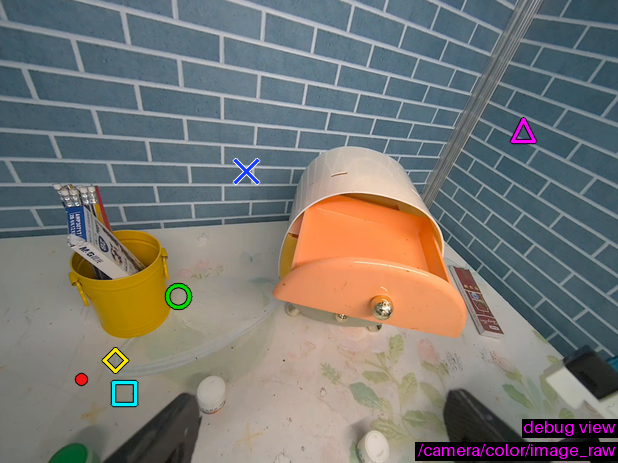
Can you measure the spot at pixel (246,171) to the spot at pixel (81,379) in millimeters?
Approximately 420 millimeters
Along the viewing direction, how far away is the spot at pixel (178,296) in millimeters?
Approximately 454 millimeters
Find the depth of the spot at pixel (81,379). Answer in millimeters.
Approximately 335 millimeters
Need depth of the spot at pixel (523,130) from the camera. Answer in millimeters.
Approximately 632 millimeters
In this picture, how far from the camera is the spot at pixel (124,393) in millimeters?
Approximately 333 millimeters
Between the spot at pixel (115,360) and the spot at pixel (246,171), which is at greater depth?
The spot at pixel (246,171)
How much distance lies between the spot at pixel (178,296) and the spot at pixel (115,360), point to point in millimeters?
Approximately 119 millimeters
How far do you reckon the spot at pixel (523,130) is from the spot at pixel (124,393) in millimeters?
Approximately 928 millimeters
